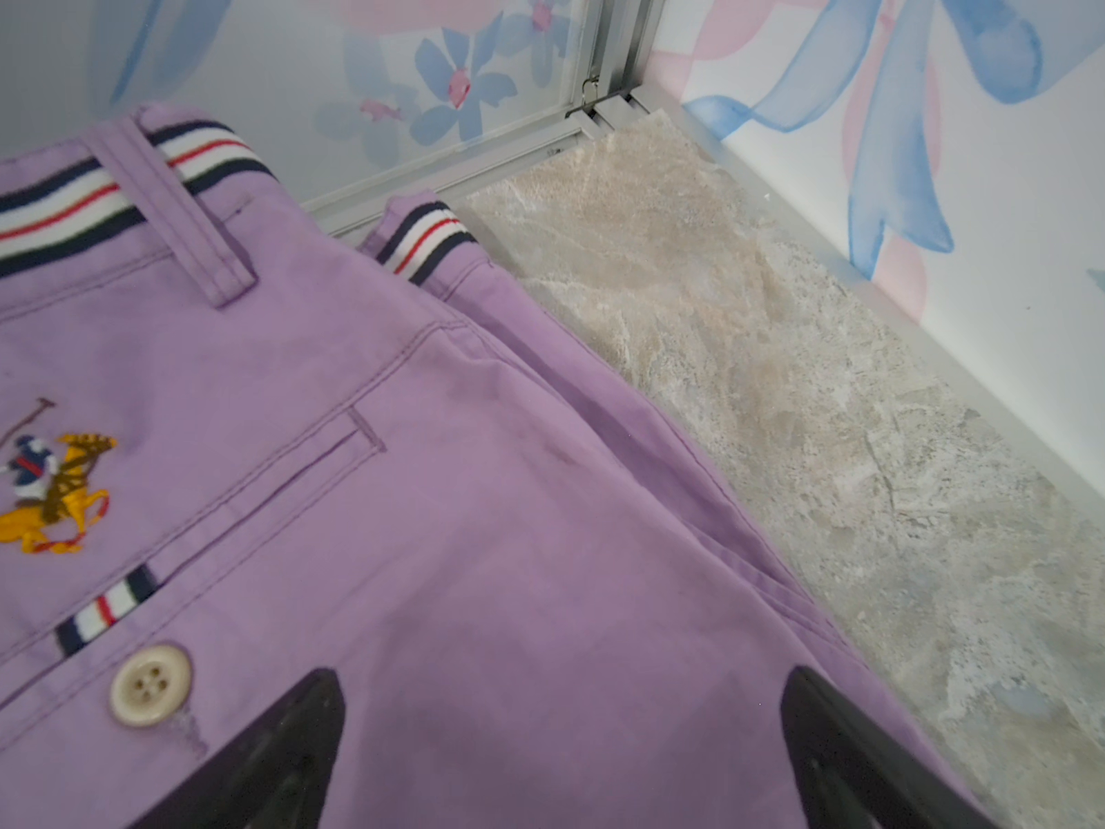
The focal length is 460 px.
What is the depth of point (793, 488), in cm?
17.1
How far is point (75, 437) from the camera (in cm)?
11.4
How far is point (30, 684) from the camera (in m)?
0.106
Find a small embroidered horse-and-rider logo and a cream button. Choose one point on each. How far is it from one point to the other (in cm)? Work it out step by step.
Small embroidered horse-and-rider logo: pixel (43, 494), depth ~ 11.1 cm
Cream button: pixel (149, 686), depth ~ 10.7 cm
Gap in the image plane ~ 5.0 cm
Depth gap = 11.1 - 10.7 = 0.4 cm
Straight-line distance = sqrt(gap in the image plane**2 + depth gap**2) = sqrt(5.0**2 + 0.4**2) = 5.0 cm
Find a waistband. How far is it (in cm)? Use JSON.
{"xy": [17, 223], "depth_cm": 11.6}
